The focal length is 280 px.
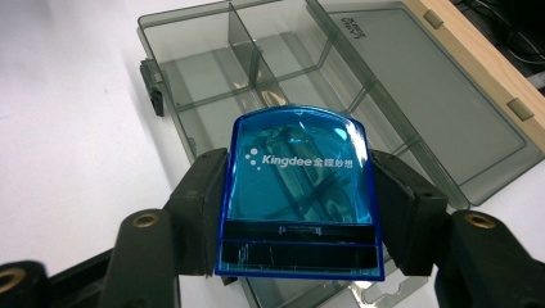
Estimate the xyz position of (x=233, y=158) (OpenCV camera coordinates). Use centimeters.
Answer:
(-1.2, 0.2, 8.7)

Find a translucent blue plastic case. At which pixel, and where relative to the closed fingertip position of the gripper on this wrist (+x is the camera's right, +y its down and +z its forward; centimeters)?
(298, 193), offset (-0.1, 0.5, -3.2)

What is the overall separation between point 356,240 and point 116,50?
0.745 feet

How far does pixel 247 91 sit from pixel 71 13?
0.159 m

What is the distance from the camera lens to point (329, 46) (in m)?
0.218

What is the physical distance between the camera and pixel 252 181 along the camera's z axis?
0.272 feet

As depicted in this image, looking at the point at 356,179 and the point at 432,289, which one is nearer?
the point at 356,179

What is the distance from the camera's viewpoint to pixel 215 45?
0.226m

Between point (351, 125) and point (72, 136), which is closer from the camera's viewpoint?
point (351, 125)

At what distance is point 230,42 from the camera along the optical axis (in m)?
0.228

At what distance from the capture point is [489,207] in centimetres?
20.5

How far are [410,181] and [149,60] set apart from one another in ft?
0.526

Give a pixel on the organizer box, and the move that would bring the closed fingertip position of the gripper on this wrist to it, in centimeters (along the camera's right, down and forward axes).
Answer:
[270,84], offset (-1.0, -5.2, 7.1)

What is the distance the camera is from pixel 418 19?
0.282 meters

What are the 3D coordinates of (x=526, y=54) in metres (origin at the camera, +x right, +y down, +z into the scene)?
(1.206, -0.470, 1.317)

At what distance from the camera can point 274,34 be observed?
245 millimetres

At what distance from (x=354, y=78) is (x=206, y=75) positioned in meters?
0.118

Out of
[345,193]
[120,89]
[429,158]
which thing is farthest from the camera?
[120,89]

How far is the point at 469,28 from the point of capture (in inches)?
13.06
